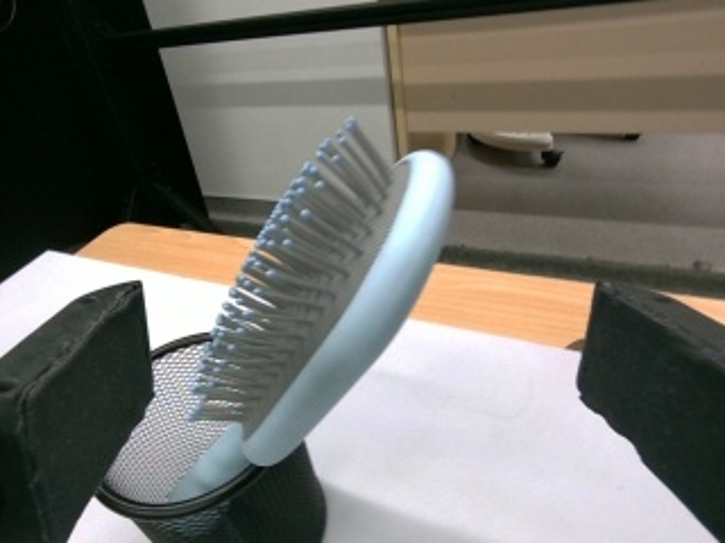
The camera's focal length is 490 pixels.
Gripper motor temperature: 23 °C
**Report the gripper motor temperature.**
The gripper motor temperature is 23 °C.

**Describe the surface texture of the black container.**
Fine wire mesh

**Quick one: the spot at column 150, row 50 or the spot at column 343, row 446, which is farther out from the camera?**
The spot at column 150, row 50.

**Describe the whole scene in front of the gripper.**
A light blue hairbrush stands at an angle in a black mesh cup on a white surface with a wood-toned edge behind it. Dark gripper fingers show at the left and right sides. In the background are pale panels and a grey floor.

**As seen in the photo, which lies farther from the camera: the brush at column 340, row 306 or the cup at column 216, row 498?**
The cup.

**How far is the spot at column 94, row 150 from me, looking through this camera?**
Approx. 1416 mm.

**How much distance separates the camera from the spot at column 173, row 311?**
Approx. 409 mm.

